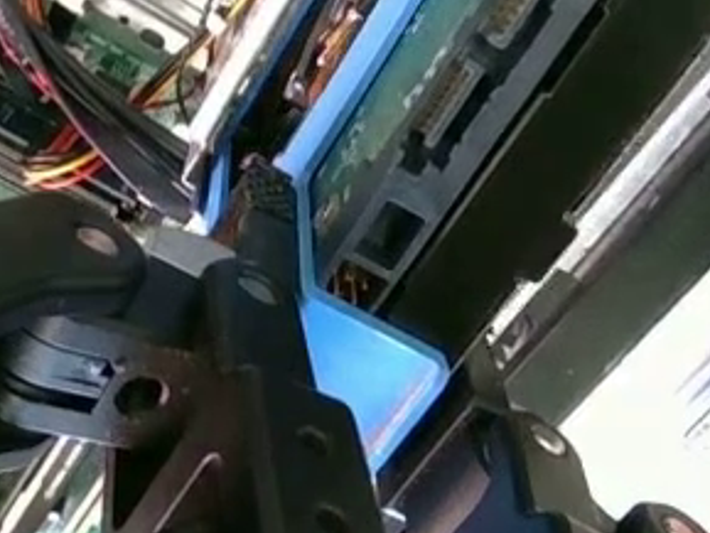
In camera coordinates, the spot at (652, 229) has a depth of 20.4 cm.
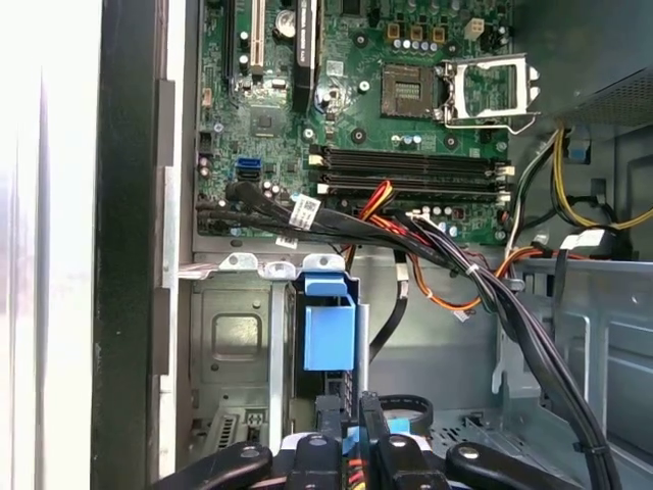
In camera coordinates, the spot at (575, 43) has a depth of 26.5 cm.
